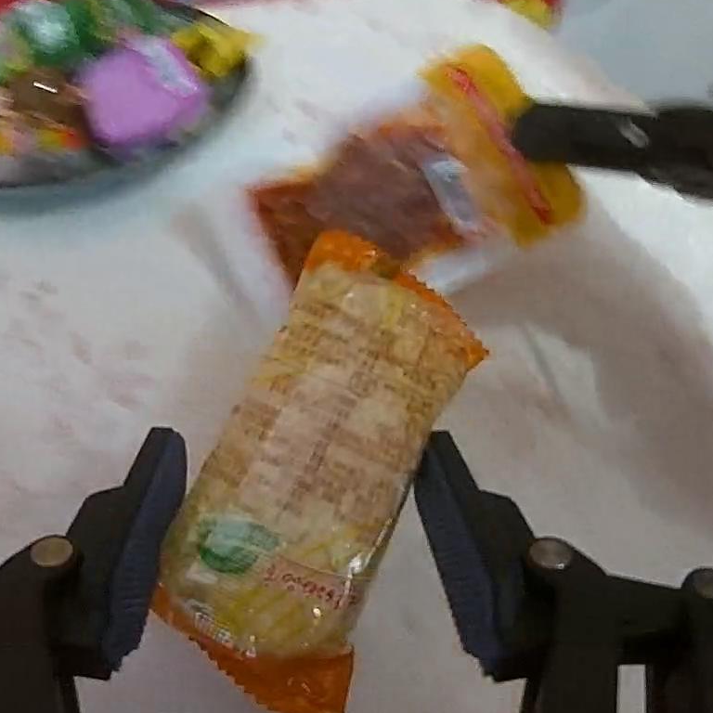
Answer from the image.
Of two statements, 'the dark oval plate near (88, 171) is left of the centre' and 'the dark oval plate near (88, 171) is right of the centre', which is true, the second or the first?
(A) the second
(B) the first
=> B
If the dark oval plate near (88, 171) were pushed to the left in the image, would it end up nearer the photo's centre?
(A) no
(B) yes
=> A
